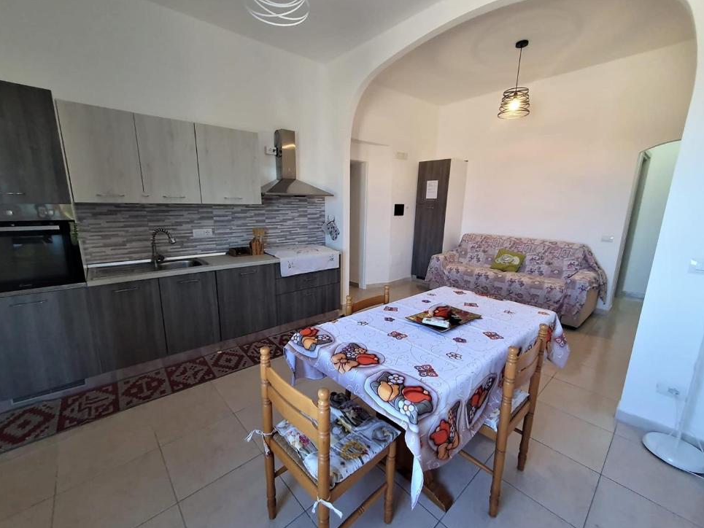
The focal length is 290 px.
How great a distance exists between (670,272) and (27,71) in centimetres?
440

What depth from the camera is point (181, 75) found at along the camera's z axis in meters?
2.61

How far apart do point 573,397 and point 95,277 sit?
366 cm

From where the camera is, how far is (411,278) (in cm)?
548

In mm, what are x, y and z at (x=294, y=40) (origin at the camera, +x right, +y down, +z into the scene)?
(-579, -2232, 2921)

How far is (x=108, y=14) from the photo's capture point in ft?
7.35

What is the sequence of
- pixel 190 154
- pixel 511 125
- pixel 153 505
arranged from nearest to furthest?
pixel 153 505 < pixel 190 154 < pixel 511 125

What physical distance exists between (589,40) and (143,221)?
461 centimetres

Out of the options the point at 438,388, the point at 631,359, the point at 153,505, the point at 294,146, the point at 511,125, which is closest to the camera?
the point at 438,388

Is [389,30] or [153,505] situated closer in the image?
[153,505]

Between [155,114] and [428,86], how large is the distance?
3.47 metres

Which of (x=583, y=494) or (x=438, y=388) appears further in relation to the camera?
(x=583, y=494)

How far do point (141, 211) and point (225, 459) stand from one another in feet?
7.07

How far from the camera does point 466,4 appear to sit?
2201mm

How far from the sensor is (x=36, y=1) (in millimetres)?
1997

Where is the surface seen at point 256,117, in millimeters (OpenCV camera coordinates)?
(-1018, -1558, 3086)

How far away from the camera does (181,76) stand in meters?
2.61

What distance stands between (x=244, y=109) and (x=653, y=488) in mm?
4098

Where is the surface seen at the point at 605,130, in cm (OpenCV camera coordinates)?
(307, -161, 361)

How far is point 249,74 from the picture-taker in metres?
2.98

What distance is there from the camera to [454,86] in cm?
418

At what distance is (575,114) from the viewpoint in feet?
12.4

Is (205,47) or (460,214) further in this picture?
(460,214)
